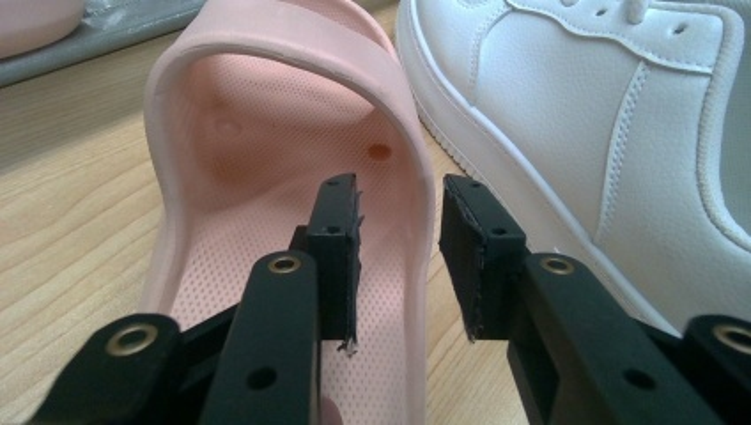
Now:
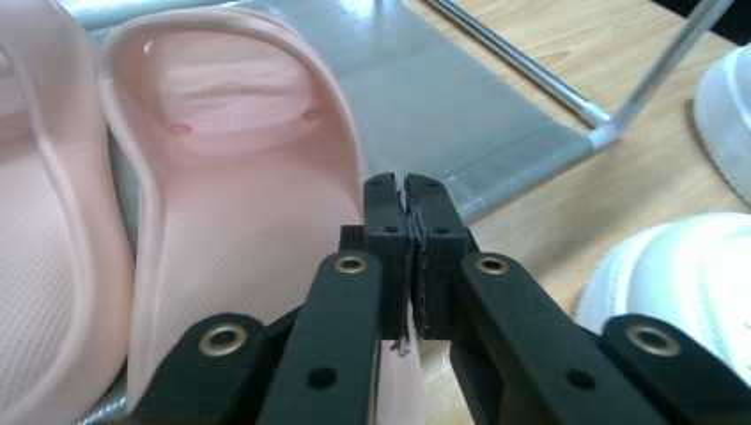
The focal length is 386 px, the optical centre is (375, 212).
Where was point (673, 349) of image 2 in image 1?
on the gripper
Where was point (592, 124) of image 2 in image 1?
out of view
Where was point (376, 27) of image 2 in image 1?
out of view
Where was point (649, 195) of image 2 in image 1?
out of view
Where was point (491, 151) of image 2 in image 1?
out of view
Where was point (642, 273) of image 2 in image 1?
out of view
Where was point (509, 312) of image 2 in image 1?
on the gripper
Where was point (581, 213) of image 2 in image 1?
out of view
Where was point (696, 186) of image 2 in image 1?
out of view
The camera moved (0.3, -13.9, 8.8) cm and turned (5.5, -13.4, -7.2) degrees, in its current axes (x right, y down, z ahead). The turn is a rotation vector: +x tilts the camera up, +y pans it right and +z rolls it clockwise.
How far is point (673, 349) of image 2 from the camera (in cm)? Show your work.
Same point in image 1: it moves with the camera, so can't triangulate
Depth ≈ 5.4 cm
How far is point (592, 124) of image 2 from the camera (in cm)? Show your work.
Same point in image 1: out of view, so can't triangulate
Depth ≈ 24.4 cm
